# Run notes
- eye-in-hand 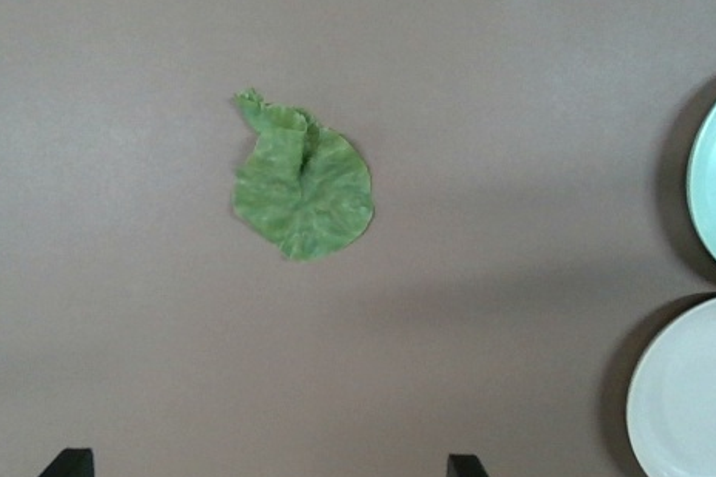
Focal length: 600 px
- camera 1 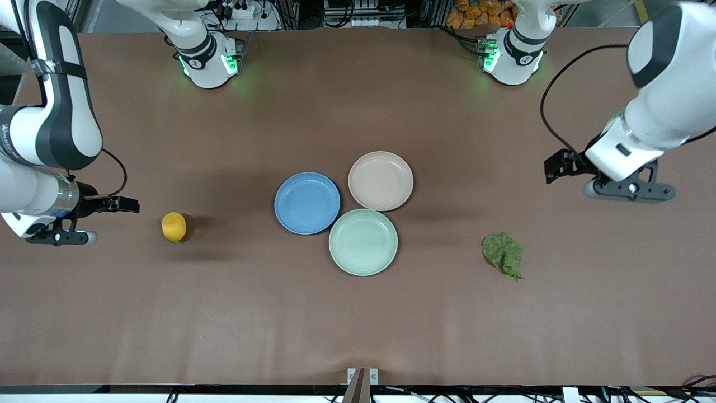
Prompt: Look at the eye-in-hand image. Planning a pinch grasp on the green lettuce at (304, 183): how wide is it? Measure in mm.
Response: Maybe 111 mm.

